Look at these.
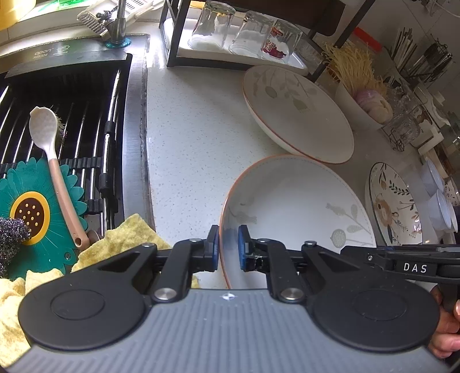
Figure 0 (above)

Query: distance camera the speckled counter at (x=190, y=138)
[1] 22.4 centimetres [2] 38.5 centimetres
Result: [1]
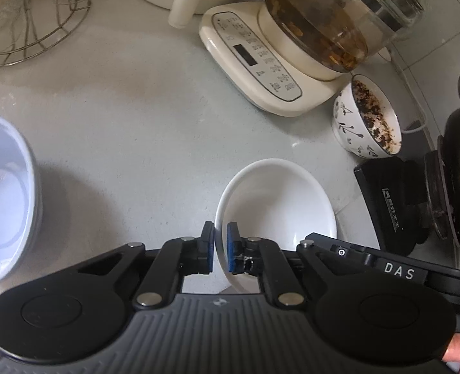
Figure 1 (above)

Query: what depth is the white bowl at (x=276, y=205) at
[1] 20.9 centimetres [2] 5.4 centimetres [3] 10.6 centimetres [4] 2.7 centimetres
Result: [1]
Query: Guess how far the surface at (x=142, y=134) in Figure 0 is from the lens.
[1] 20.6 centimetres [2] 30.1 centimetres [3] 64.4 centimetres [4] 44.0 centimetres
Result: [1]
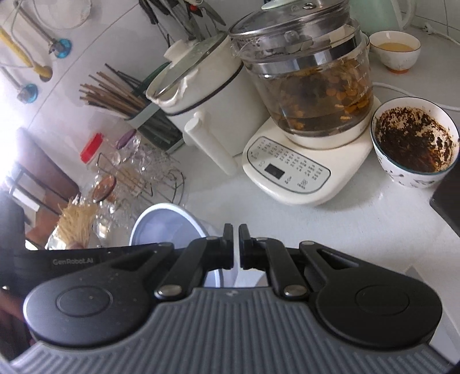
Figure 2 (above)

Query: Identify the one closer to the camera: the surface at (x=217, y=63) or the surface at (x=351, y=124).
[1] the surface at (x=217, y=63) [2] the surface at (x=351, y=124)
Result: [2]
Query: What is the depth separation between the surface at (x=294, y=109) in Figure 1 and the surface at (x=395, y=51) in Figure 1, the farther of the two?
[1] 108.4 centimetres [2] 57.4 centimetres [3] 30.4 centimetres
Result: [3]
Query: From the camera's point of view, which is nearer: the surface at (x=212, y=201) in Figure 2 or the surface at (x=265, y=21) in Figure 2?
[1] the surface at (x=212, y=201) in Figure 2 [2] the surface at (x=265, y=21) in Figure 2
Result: [2]
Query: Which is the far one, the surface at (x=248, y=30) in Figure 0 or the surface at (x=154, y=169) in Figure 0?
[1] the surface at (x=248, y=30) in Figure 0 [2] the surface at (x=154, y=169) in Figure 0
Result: [1]
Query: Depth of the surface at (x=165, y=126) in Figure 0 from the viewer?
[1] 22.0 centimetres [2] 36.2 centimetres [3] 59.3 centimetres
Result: [1]
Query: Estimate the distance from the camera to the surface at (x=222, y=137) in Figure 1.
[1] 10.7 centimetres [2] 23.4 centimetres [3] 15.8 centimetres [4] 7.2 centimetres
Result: [2]
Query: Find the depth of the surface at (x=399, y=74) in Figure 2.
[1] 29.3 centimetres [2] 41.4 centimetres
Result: [1]
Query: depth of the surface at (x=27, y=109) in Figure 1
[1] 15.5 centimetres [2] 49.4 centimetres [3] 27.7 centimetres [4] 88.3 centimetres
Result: [1]
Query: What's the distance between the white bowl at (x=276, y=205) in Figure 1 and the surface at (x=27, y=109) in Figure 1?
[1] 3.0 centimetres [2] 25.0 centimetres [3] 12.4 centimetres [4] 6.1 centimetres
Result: [2]
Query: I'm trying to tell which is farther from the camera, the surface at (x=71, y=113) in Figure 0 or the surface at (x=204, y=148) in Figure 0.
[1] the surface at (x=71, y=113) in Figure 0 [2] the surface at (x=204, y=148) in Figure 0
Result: [1]
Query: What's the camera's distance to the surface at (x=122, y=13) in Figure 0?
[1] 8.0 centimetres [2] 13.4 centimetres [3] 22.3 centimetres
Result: [3]
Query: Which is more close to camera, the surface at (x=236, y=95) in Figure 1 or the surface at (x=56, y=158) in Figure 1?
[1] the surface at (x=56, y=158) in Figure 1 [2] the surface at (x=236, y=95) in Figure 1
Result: [1]
